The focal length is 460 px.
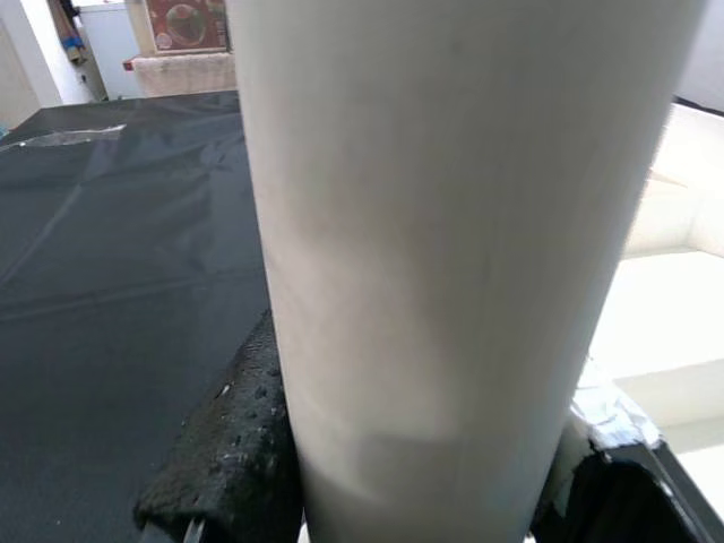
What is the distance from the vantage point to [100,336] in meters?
0.280

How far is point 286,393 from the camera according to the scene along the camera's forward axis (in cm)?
6.1

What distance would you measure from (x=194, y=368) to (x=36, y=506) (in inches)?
3.45

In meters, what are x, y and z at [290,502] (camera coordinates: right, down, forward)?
(-0.011, 0.032, 0.064)

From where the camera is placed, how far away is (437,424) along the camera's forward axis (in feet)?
0.176

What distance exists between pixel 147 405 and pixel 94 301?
11.6 centimetres

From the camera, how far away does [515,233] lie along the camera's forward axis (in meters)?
0.046

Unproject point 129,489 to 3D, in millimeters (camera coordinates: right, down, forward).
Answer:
(-100, 92, 194)

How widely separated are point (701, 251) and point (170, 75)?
130.8 cm

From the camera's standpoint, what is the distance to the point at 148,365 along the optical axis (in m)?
0.257

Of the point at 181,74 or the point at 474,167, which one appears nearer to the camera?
the point at 474,167

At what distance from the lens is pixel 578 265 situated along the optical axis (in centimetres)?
5.0

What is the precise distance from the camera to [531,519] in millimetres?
67

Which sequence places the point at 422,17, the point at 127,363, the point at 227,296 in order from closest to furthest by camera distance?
1. the point at 422,17
2. the point at 127,363
3. the point at 227,296

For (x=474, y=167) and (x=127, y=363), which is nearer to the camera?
(x=474, y=167)

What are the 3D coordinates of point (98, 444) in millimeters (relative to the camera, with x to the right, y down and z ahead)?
(-125, 80, 214)

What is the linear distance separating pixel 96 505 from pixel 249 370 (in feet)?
0.569

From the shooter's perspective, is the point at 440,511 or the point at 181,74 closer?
the point at 440,511

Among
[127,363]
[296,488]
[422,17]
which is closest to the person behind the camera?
[422,17]

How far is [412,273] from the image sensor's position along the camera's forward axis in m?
0.049

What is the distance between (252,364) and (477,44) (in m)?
0.051

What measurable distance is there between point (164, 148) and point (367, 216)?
59.5cm

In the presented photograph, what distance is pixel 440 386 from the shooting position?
0.175ft
